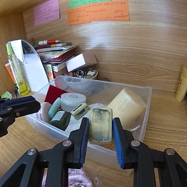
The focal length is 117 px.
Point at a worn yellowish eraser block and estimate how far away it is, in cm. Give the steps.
Position in the image: (101, 127)
Edge pixels: (100, 145), (101, 107)
Size in the image = √((101 − 100)² + (145 − 107)²) = 38 px
Real size ≈ 4.1 cm
Distance = focal length × real size ÷ size in the image = 117 × 4.1 ÷ 38 = 12.6 cm
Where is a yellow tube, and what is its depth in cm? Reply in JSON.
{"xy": [183, 84], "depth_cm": 25.5}
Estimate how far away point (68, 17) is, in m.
0.33
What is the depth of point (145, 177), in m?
0.05
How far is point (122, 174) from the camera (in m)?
0.16
